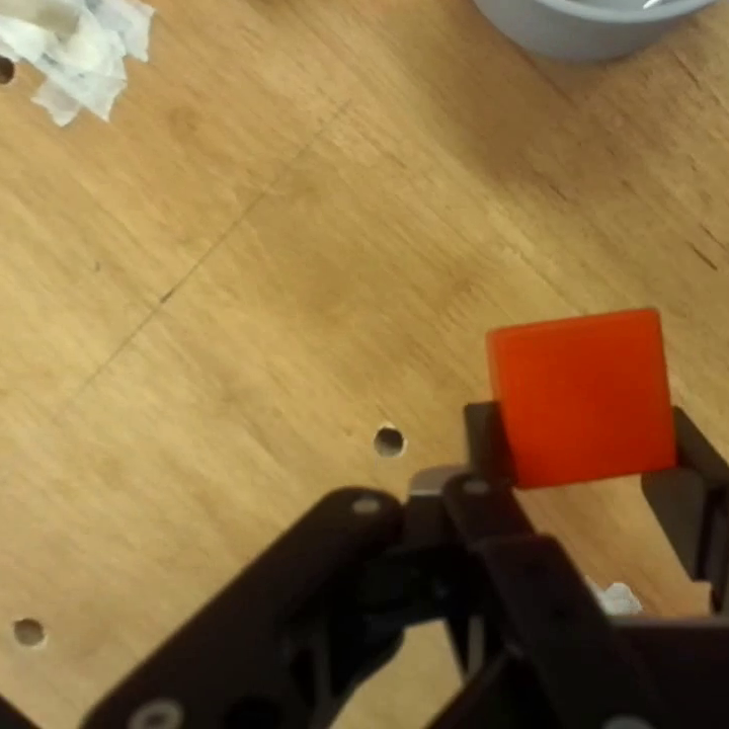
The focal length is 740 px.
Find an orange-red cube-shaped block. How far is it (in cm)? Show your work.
Location: (577, 368)
Edge pixels: (500, 410), (667, 387)
Size in pixels = sqrt((667 - 500)**2 + (410 - 387)**2) = 169 px
Actual size ~ 3.2 cm
Distance from the camera = focal length * actual size / size in pixels = 740 * 3.2 / 169 = 14.0 cm
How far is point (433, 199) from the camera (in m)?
0.222
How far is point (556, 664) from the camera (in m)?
0.078
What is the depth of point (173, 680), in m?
0.083
